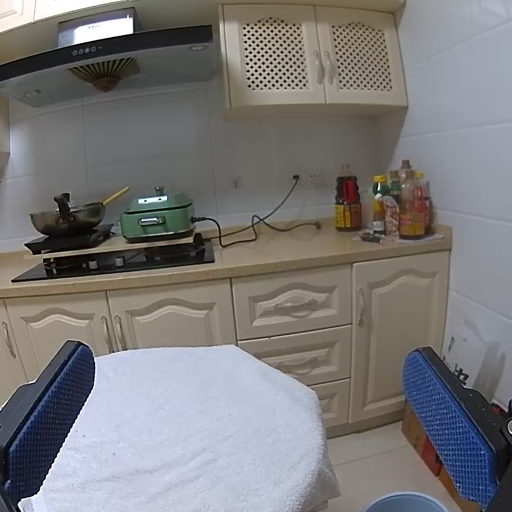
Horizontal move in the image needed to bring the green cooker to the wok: left.
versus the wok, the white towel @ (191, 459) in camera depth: closer
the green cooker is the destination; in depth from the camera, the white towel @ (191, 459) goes farther
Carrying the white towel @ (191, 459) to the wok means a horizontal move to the left in the frame.
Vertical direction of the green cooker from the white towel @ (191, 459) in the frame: up
